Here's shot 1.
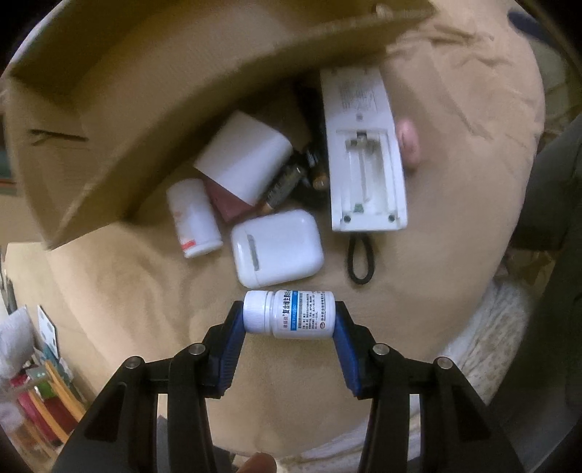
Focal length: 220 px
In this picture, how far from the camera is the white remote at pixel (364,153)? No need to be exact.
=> about 5 in
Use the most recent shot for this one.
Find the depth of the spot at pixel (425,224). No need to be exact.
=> about 6 in
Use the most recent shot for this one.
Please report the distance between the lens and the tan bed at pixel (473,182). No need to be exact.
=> about 6 in
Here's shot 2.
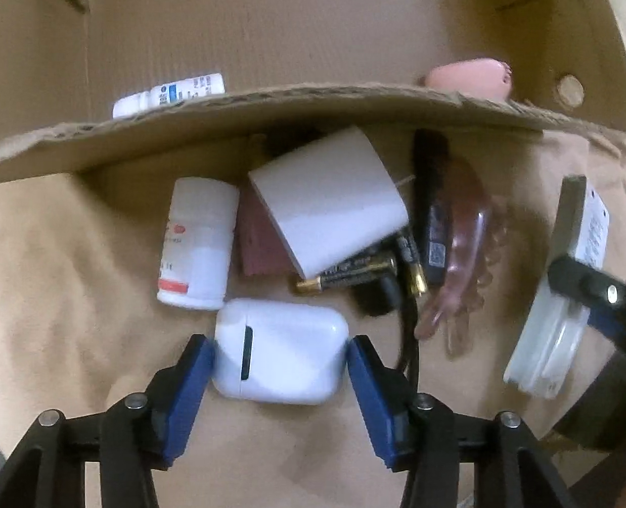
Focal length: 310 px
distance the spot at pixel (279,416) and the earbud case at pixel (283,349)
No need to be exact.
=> about 2 in
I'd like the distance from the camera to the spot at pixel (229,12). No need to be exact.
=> about 5 in
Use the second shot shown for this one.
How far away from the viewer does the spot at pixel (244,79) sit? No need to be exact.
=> about 5 in
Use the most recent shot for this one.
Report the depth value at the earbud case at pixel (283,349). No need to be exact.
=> about 4 in
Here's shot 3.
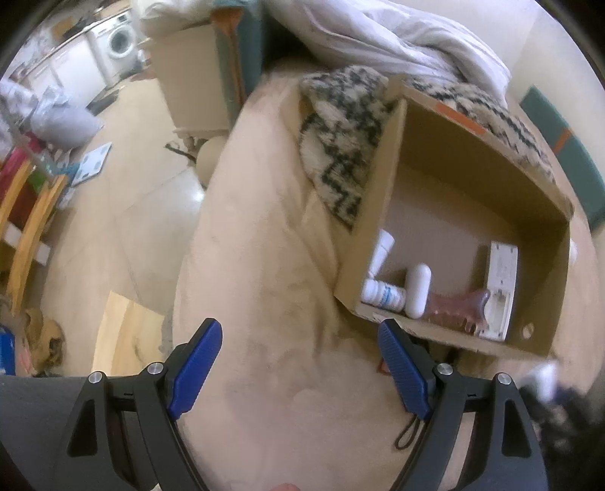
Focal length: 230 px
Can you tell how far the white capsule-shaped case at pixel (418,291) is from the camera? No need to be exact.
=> about 8 in
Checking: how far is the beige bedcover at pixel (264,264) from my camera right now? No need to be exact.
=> about 10 in
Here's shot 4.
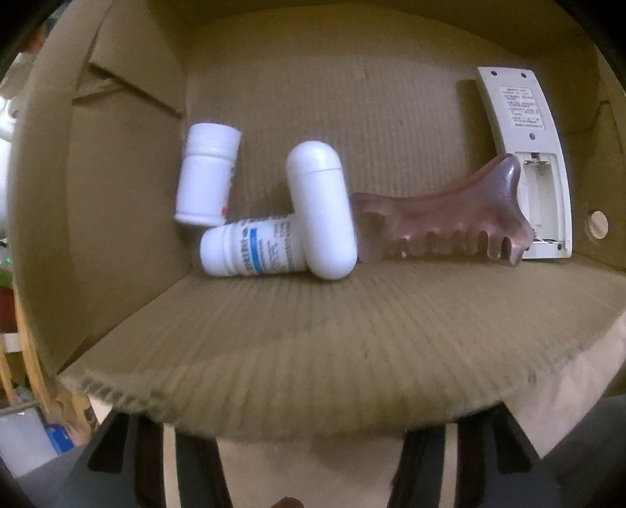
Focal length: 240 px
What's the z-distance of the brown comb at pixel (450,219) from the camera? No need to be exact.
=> about 4 in
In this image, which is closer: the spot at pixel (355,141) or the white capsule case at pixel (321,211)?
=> the white capsule case at pixel (321,211)
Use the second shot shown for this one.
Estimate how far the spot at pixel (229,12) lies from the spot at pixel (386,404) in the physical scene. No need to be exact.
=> about 7 in
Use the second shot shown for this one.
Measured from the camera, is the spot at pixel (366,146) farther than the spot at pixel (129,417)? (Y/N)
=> Y
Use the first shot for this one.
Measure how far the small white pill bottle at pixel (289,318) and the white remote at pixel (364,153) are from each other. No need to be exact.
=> about 4 in
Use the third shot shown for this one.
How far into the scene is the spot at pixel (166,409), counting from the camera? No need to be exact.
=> about 2 in
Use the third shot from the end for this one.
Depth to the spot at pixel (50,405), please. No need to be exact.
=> about 4 in
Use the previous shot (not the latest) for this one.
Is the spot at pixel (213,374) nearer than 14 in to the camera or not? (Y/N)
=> Y
